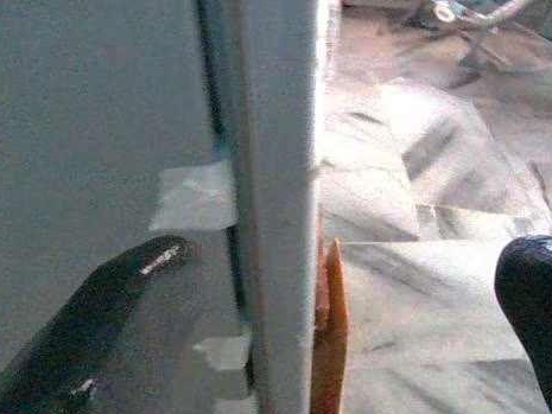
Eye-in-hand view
[request] Compare the depth of pixel [393, 237] and pixel [94, 119]. Which is farther?
[reply] Pixel [393, 237]
[request] Pixel [393, 237] to pixel [284, 275], how far?
[reply] 91 cm
[request] How long would a straight line from pixel [462, 310] to pixel [94, 119] be?
[reply] 94 cm
[request] Is it the case that pixel [284, 275] lies farther from the camera than pixel [462, 310]?
[reply] Nope
[request] How much is the distance from pixel [176, 126] to pixel [365, 327]?
[reply] 83 cm
[request] Could you estimate how far pixel [365, 327] is from the camera?
[reply] 94 cm
[request] From this vantage point, how far off is pixel [176, 126]?
[reply] 19 cm
[request] From the camera's point of view, is pixel [170, 44] more than 40 cm away?
[reply] Nope
